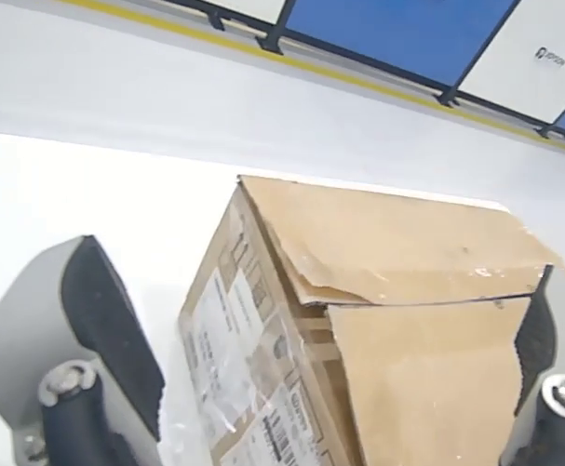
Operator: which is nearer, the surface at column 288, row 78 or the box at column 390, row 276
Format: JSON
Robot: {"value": "box at column 390, row 276"}
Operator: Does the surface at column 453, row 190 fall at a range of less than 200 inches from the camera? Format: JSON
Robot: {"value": true}
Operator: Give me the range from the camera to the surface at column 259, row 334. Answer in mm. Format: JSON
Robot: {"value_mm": 265}
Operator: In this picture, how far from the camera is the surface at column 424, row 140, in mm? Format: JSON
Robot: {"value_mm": 2583}
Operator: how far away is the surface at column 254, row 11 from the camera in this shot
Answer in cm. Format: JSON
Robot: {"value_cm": 235.6}
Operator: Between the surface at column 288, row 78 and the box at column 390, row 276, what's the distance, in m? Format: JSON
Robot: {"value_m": 2.227}
